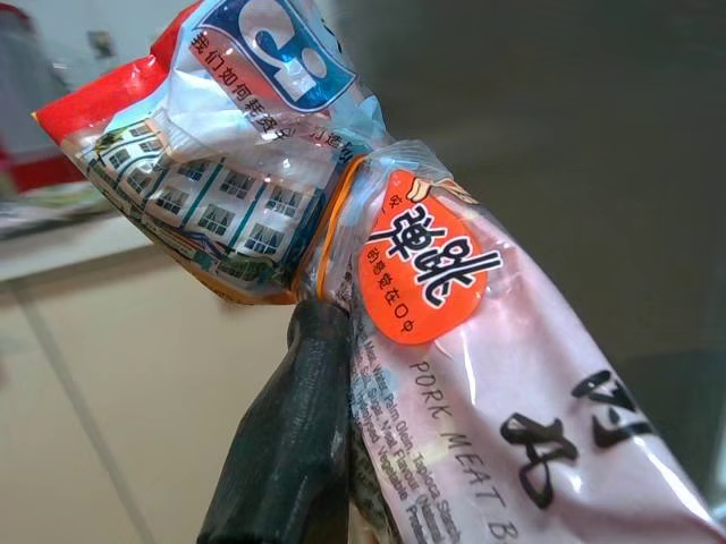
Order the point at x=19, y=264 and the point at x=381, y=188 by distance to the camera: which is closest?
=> The point at x=381, y=188.
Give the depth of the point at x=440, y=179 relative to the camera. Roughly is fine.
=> 8 centimetres.
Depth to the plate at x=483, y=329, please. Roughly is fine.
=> Not found.
